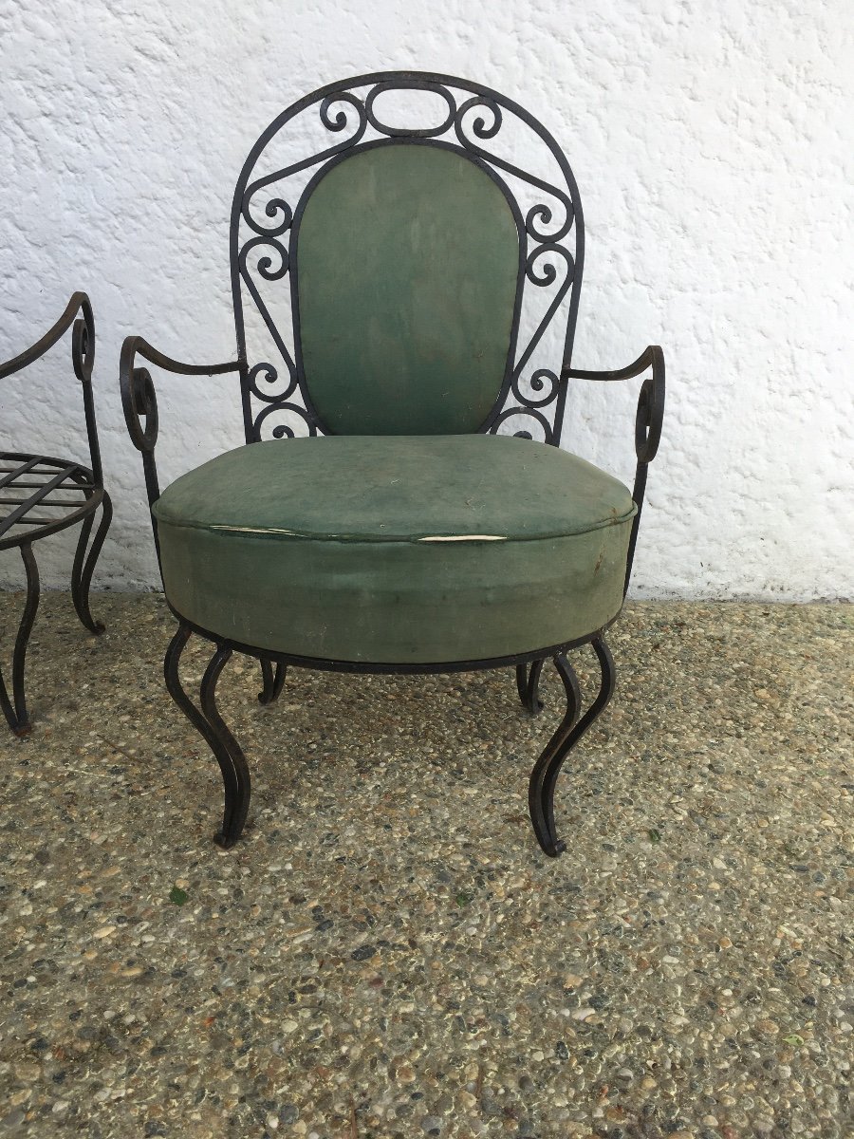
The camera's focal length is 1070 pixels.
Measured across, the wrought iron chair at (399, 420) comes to 0.70 m.
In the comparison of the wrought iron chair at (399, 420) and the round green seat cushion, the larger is the wrought iron chair.
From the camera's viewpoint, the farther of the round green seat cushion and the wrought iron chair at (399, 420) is the wrought iron chair.
